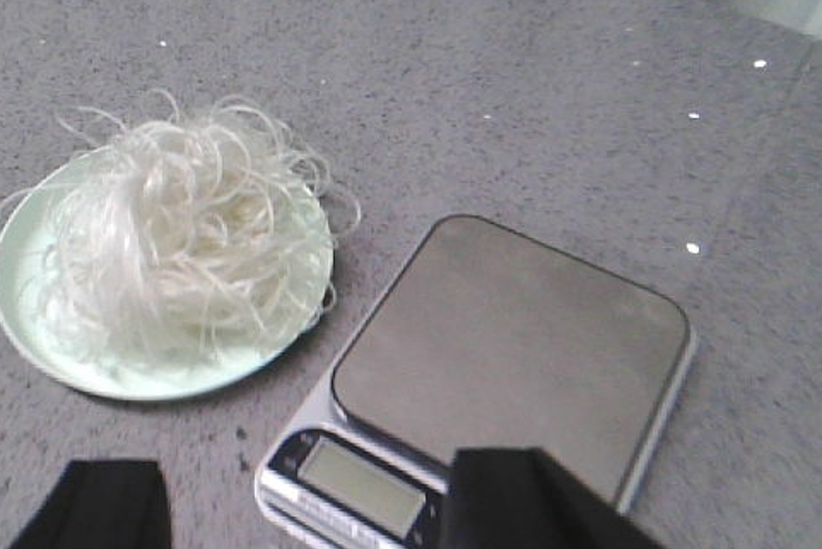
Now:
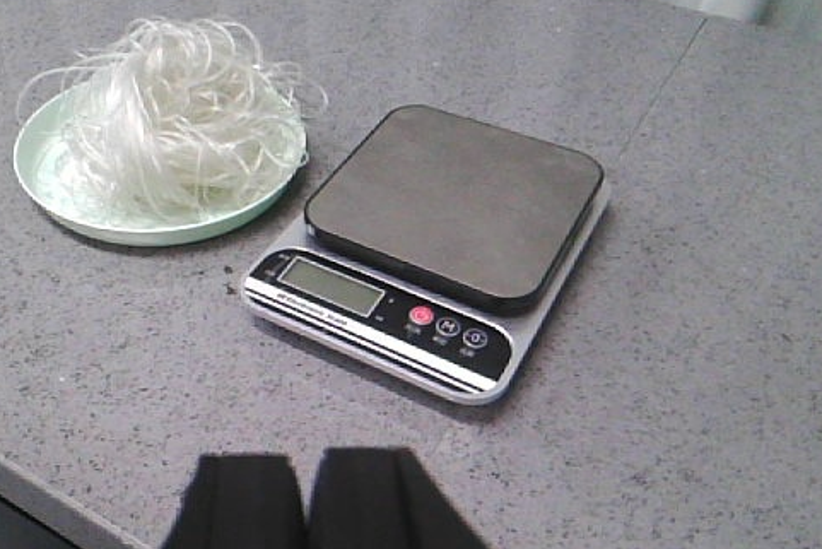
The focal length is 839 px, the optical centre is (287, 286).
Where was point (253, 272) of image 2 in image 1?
[270, 462]
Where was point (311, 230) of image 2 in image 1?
[339, 408]
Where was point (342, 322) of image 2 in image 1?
[374, 543]
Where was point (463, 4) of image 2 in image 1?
[521, 20]
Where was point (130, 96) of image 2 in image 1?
[125, 231]
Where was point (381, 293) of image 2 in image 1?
[421, 500]
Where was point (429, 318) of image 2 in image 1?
hidden
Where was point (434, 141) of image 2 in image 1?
[487, 271]
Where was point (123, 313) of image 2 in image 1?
hidden
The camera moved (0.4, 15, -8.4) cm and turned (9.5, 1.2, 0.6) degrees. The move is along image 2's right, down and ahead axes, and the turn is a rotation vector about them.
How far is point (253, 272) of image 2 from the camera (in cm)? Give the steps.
Same point in image 1: (270, 462)
Lens distortion: small
With the camera's turn undone = (270, 462) rotated by (-9.5, -1.2, -0.6) degrees = (254, 614)
Parallax in y = 614 - 272 = 342 px
Pixels from centre = 614 - 286 = 328 px
Depth = (focal length · move down - pixels from centre · move ahead) / parallax = (839 · 15 - 328 · (-8.4)) / 342 = (12585 - (-2755.2)) / 342 = 15340.2 / 342 = 44.9 cm
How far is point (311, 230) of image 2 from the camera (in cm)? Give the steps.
Same point in image 1: (339, 408)
Lens distortion: small
With the camera's turn undone = (339, 408) rotated by (-9.5, -1.2, -0.6) degrees = (325, 554)
Parallax in y = 554 - 230 = 324 px
Pixels from centre = 554 - 286 = 268 px
Depth = (focal length · move down - pixels from centre · move ahead) / parallax = (839 · 15 - 268 · (-8.4)) / 324 = (12585 - (-2251.2)) / 324 = 14836.2 / 324 = 45.8 cm
